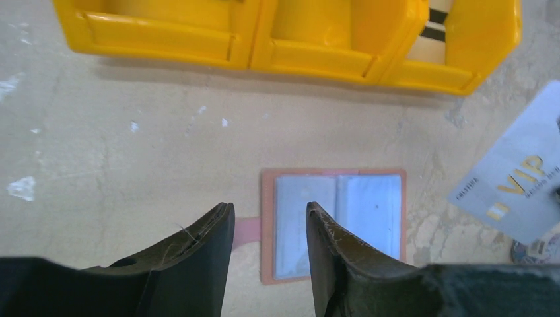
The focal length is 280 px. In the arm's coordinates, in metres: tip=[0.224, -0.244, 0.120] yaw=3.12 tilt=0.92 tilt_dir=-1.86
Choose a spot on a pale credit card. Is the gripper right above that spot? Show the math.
Pale credit card: pixel (504, 191)
Going straight down, the gripper lands at: (234, 195)
Error right in the picture ≈ 0.134 m
Error up in the picture ≈ 0.009 m
Picture right, in the arm's axes = (cos(yaw), sin(yaw)) = (cos(3.12), sin(3.12)) = (-1.000, 0.022)
Picture up, in the arm's axes = (-sin(yaw), cos(yaw)) = (-0.022, -1.000)
Move = error right × picture right + error up × picture up = 0.134 × (-1.000, 0.022) + 0.009 × (-0.022, -1.000) = (-0.134, -0.006) m
Target = tip + move = (0.224, -0.244) + (-0.134, -0.006) = (0.090, -0.250) m
Length of the move = √((-0.134)² + (-0.006)²) = 0.134 m
Lined up (within 0.02 m)? 0.134 ≥ 0.02, so no
